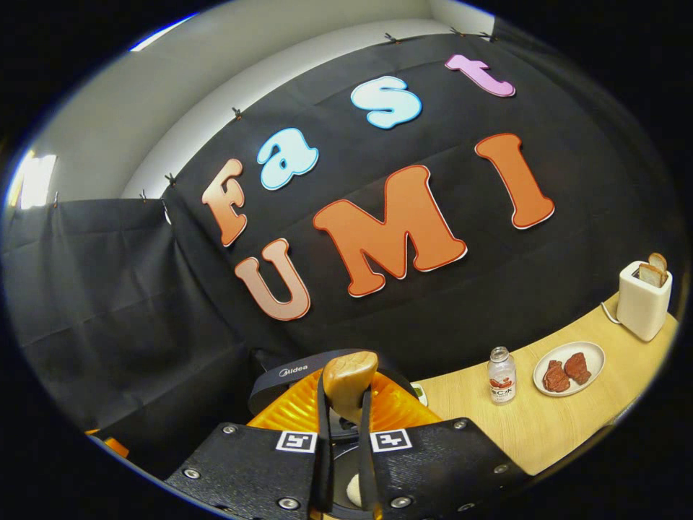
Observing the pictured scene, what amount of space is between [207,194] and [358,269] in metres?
0.708

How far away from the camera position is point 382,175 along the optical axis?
0.573 meters

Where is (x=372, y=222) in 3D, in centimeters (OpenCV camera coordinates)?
(7.0, -11.3, 60.1)

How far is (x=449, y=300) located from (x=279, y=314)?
1.887 feet

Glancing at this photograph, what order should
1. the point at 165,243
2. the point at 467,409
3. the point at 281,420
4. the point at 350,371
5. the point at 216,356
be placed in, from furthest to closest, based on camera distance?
the point at 165,243 → the point at 216,356 → the point at 467,409 → the point at 350,371 → the point at 281,420

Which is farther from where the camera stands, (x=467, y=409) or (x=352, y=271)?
(x=352, y=271)

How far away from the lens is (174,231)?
2.857 ft

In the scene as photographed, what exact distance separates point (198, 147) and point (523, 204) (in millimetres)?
1292

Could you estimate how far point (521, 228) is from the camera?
0.476 meters

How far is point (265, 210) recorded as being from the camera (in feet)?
2.345

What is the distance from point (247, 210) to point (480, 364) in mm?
945

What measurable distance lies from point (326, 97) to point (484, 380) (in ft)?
3.485

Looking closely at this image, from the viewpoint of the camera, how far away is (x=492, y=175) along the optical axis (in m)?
0.478

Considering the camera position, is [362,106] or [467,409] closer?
[467,409]

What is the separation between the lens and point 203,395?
1.841 feet

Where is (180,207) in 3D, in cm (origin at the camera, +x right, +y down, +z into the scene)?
(-79.0, -28.9, 86.7)

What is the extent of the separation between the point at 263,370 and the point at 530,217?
117.1 cm

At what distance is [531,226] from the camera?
46.3 cm

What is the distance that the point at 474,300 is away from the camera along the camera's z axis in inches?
21.72

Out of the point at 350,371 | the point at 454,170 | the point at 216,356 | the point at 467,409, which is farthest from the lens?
the point at 216,356

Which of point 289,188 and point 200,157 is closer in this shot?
point 289,188

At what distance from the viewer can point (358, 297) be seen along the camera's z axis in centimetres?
66.4

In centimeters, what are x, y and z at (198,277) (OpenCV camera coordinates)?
(-64.7, 8.5, 86.5)
